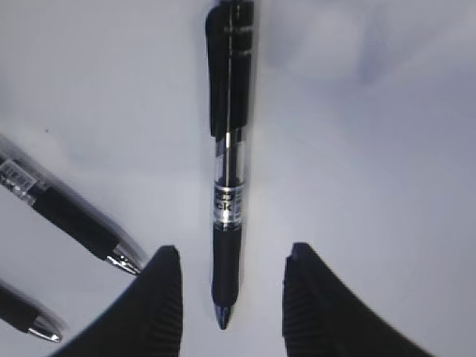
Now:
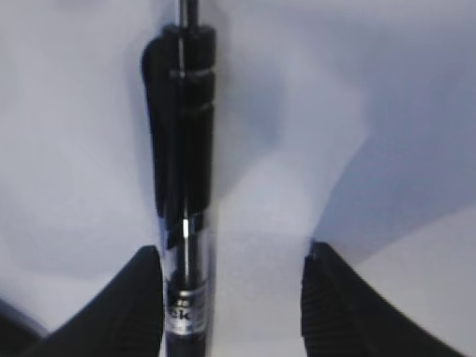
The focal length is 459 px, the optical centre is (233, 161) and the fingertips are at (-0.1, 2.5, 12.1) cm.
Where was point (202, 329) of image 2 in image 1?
[240, 221]
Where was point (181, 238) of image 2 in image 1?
[224, 149]
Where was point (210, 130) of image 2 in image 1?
[248, 70]
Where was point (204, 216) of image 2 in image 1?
[242, 131]
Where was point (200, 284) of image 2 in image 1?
[238, 184]
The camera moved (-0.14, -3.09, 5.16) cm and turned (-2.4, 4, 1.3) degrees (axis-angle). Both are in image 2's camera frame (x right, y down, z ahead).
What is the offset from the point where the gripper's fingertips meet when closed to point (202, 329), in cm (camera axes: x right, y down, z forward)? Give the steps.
Match in image 1: (240, 221)
Lens distortion: small
With the camera's turn undone = (240, 221) rotated by (2.4, -4, -1.3) degrees = (209, 202)
Parallax in y = 202 - 329 = -127 px
Pixels from centre = 202 - 161 = 41 px
Depth = (focal length * move down - pixels from centre * move ahead) / parallax = (459 * (-3.09) - 41 * 5.16) / (-127) = (-1418.31 - 211.56) / (-127) = -1629.87 / (-127) = 12.8 cm
Right of the camera = (x - centre x) * depth / focal length = (202 - 233) * 12.8 / 459 = -0.9 cm
Down from the camera = (y - centre y) * depth / focal length = (329 - 161) * 12.8 / 459 = 4.7 cm
Offset = (right, down, depth) - fingertips = (-0.9, 4.7, 12.8) - (-0.1, 2.5, 12.1) = (-0.8, 2.2, 0.7) cm
Is that point where the fingertips would close? no
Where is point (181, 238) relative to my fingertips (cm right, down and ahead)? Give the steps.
Match in image 1: (224, 149)
Lens distortion: small
With the camera's turn undone = (224, 149) rotated by (2.4, -4, -1.3) degrees = (191, 130)
Parallax in y = 130 - 238 = -108 px
Pixels from centre = 130 - 161 = -31 px
Depth = (focal length * move down - pixels from centre * move ahead) / parallax = (459 * (-3.09) - (-31) * 5.16) / (-108) = (-1418.31 - (-159.96)) / (-108) = -1258.35 / (-108) = 11.7 cm
Right of the camera = (x - centre x) * depth / focal length = (181 - 233) * 11.7 / 459 = -1.3 cm
Down from the camera = (y - centre y) * depth / focal length = (238 - 161) * 11.7 / 459 = 2.0 cm
Offset = (right, down, depth) - fingertips = (-1.3, 2.0, 11.7) - (-0.1, 2.5, 12.1) = (-1.2, -0.5, -0.4) cm
Is that point where the fingertips would close? yes
